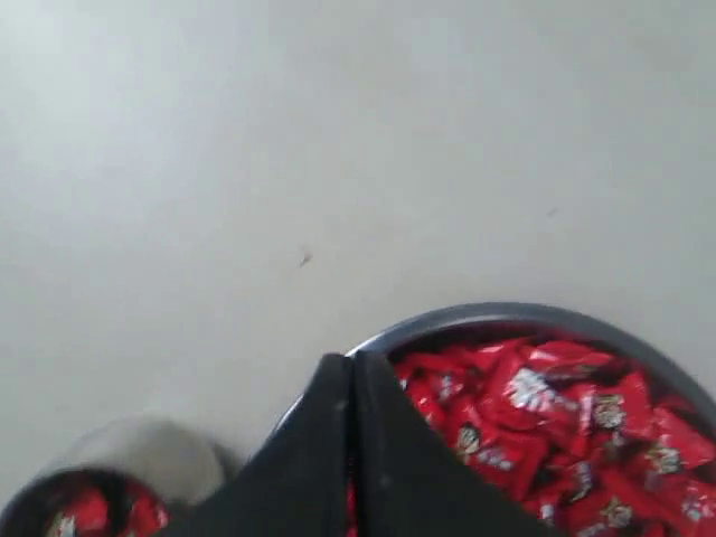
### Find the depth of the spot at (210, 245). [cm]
27.2 cm

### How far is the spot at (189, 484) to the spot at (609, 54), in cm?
28.0 cm

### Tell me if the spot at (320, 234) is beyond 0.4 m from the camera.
No

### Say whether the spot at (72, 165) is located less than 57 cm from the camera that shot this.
Yes

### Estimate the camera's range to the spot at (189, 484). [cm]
20.4 cm

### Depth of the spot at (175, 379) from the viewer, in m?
0.265 m

